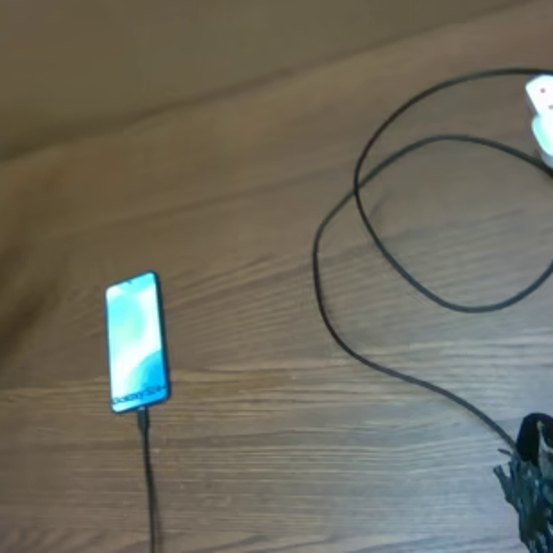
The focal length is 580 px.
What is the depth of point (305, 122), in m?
0.719
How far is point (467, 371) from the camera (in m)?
0.522
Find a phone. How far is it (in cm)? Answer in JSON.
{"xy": [136, 331], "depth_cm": 69.4}
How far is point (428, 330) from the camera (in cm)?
55.2
